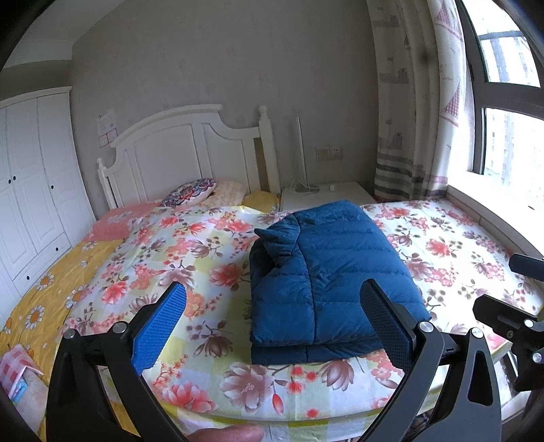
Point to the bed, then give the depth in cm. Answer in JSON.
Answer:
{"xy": [190, 238], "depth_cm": 54.2}

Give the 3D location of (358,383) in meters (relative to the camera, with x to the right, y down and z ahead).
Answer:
(0.125, 0.227, 0.211)

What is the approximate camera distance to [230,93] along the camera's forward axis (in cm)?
112.3

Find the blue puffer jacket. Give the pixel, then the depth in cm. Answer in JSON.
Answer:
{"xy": [326, 278], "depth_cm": 27.3}

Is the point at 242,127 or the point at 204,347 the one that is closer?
the point at 204,347

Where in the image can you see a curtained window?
(503, 102)

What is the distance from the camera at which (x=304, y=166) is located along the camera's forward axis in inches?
50.17

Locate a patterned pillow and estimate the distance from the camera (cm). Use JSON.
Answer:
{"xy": [188, 191], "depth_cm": 111.9}

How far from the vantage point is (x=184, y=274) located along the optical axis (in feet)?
1.414

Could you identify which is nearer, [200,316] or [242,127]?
[200,316]

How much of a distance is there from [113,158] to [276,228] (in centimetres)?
175.7

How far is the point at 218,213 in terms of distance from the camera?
684mm

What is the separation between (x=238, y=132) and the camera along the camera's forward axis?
1214 millimetres

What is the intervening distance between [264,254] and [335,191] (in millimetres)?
919

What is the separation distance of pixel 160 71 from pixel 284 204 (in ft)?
4.365

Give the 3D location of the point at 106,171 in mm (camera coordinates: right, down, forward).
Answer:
(-1451, -457, 1373)

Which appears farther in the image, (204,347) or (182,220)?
(182,220)

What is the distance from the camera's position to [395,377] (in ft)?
0.650

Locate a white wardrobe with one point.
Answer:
(30, 184)

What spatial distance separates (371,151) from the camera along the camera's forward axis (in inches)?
48.57

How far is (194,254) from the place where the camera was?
1.615 feet

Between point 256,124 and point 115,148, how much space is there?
3.893ft
